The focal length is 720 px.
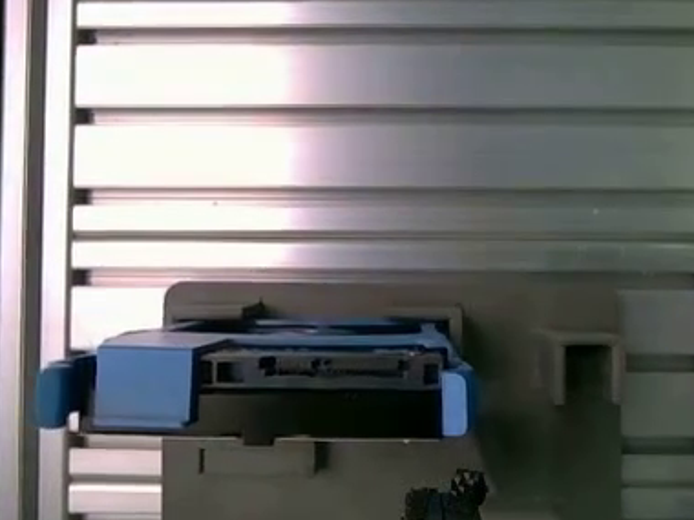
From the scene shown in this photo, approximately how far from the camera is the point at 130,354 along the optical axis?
0.652 feet

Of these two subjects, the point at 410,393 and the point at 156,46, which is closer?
the point at 410,393

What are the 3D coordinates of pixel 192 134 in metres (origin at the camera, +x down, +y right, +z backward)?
(-0.062, -0.075, -0.359)

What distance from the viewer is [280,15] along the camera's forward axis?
0.354 m

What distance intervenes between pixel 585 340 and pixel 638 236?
0.246ft

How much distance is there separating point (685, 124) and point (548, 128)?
67 mm

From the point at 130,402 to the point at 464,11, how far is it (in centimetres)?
24.6

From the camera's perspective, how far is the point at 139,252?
0.362 m

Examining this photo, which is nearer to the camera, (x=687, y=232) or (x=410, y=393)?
(x=410, y=393)

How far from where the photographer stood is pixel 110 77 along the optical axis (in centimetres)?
36.3

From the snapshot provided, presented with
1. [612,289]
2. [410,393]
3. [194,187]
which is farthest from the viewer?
[194,187]

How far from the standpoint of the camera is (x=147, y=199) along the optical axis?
362 mm

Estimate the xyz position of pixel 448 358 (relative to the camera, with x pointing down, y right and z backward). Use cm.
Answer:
(2.8, 2.9, -20.8)

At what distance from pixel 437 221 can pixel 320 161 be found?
0.064 m

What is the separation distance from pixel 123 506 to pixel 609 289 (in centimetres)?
25.7

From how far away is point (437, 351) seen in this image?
0.700 feet

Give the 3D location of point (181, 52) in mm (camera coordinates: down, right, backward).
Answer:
(-103, -81, -360)

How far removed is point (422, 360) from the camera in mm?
196

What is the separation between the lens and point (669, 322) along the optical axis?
338 millimetres

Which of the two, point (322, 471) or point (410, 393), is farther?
point (322, 471)

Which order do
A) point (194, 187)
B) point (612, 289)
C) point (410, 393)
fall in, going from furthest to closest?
point (194, 187), point (612, 289), point (410, 393)

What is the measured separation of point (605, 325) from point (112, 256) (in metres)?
0.241

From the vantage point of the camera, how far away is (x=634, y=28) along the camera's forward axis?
1.112 ft
